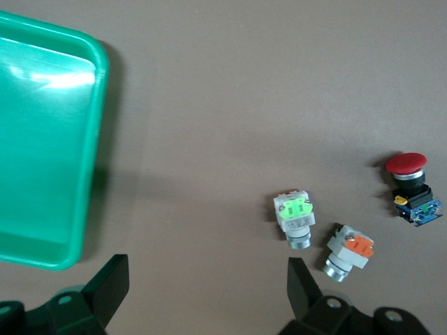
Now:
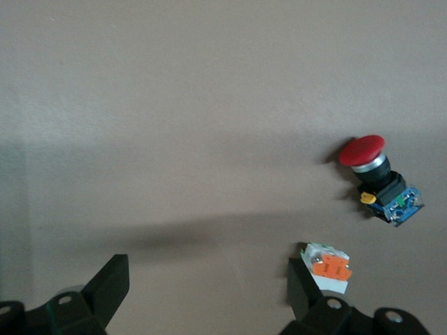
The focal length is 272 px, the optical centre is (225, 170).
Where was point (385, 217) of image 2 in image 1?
[409, 217]
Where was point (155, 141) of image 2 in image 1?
[249, 122]
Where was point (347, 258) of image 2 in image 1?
[372, 242]
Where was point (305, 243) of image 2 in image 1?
[341, 225]
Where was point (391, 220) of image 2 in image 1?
[413, 220]
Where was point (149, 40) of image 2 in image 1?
[264, 43]
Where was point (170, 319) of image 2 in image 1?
[225, 259]
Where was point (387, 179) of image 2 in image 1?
[420, 189]
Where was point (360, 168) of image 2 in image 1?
[400, 176]
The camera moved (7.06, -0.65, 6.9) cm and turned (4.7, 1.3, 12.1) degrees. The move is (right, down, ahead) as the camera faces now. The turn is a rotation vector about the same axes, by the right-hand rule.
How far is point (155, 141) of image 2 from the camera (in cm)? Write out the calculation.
Match in image 1: (249, 122)
Lens distortion: small
With the camera's turn undone = (249, 122) rotated by (-4.7, -1.3, -12.1) degrees = (234, 141)
Shift in x = 234 - 155 = 79 px
Pixels from centre = 234 - 225 = 9 px
Depth = (focal length * move right - pixels from centre * move ahead) / shift = (272 * 7.06 - 9 * 6.9) / 79 = (1920.32 - 62.1) / 79 = 1858.22 / 79 = 23.5 cm
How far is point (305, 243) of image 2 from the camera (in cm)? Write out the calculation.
Match in image 1: (341, 225)
Lens distortion: small
With the camera's turn undone = (341, 225) rotated by (-4.7, -1.3, -12.1) degrees = (347, 223)
Shift in x = 347 - 305 = 42 px
Pixels from centre = 347 - 225 = 122 px
Depth = (focal length * move right - pixels from centre * move ahead) / shift = (272 * 7.06 - 122 * 6.9) / 42 = (1920.32 - 841.8) / 42 = 1078.52 / 42 = 25.7 cm
